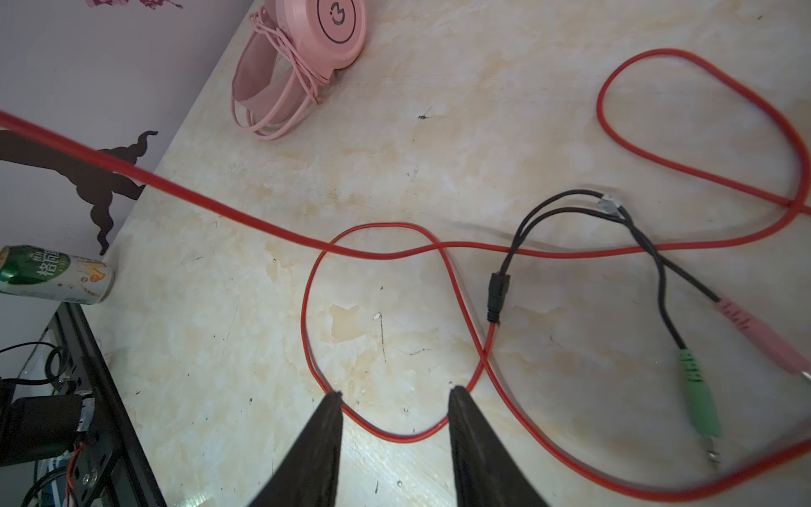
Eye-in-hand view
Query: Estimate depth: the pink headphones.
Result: 12 inches
